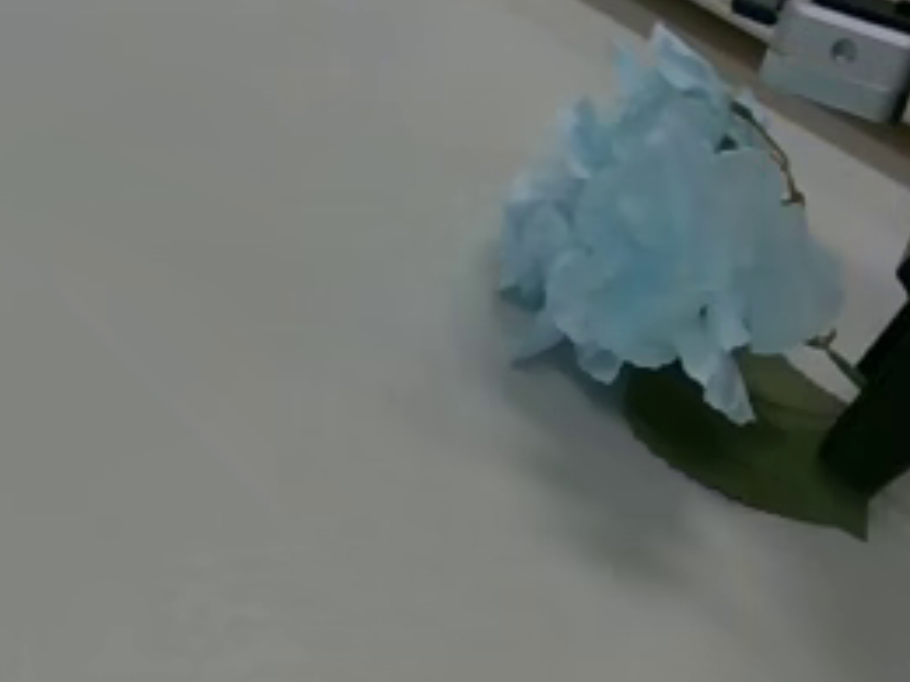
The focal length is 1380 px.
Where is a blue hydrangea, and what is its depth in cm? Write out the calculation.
Location: (670, 222)
Opposite edges: (577, 366), (765, 141)
Span in the image = sqrt((765 - 577)**2 + (366 - 141)**2) = 293 px
Actual span ~ 8.7 cm
Depth = focal length * actual span / span in the image = 1380 * 8.7 / 293 = 41.0 cm
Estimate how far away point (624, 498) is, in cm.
40.6
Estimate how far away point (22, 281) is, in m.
0.380
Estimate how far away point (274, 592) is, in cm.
34.0
